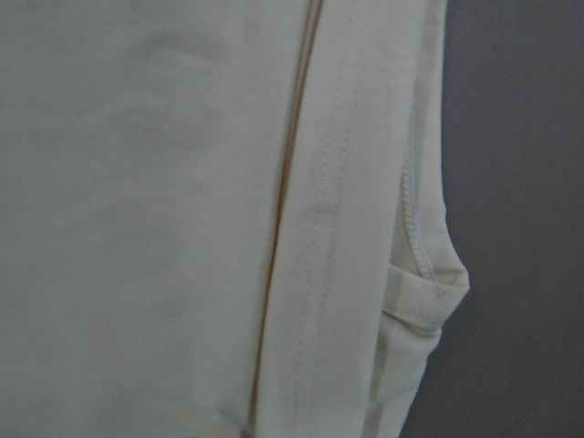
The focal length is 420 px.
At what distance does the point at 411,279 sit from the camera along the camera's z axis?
0.161 metres

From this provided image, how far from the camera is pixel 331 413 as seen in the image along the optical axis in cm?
15.6

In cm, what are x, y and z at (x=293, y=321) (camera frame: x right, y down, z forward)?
(0.0, 3.8, 15.4)

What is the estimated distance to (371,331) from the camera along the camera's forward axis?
15.7 centimetres

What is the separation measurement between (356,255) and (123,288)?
0.083 metres

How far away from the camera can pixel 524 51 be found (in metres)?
0.172

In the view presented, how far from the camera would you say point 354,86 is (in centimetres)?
15.4

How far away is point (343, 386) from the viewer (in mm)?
156

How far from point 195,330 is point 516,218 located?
0.135 m

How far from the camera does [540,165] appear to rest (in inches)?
6.88

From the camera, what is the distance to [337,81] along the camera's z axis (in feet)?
0.501

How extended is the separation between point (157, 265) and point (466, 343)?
125mm

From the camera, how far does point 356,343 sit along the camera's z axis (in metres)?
0.156

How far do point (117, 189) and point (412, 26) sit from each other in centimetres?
12.0

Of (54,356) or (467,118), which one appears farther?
(467,118)

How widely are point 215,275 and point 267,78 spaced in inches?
2.83

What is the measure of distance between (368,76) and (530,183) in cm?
8.3

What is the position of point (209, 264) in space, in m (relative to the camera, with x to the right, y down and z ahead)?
(-0.030, 0.017, 0.150)

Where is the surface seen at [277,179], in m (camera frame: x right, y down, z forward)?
(-0.006, -0.014, 0.153)

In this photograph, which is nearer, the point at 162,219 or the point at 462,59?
the point at 162,219

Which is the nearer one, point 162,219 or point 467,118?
point 162,219
